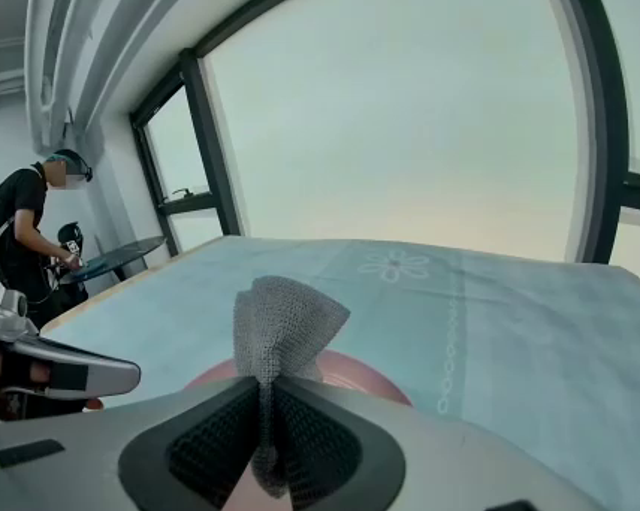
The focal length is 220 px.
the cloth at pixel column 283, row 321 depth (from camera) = 10.8cm
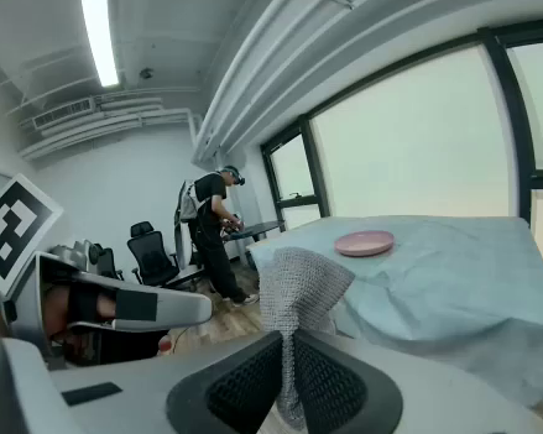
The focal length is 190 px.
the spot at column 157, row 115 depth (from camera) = 255.5cm
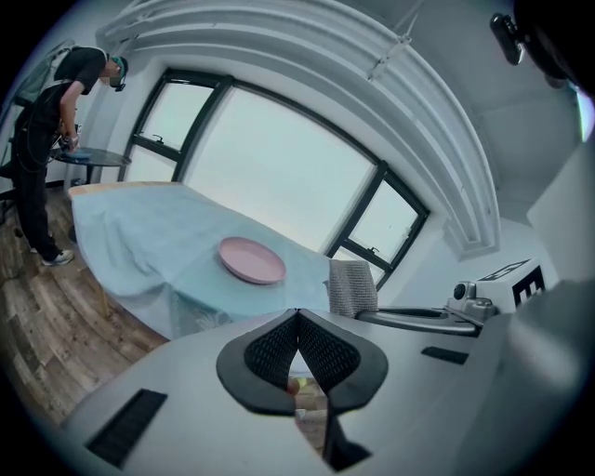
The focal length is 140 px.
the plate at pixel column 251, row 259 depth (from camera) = 49.7cm
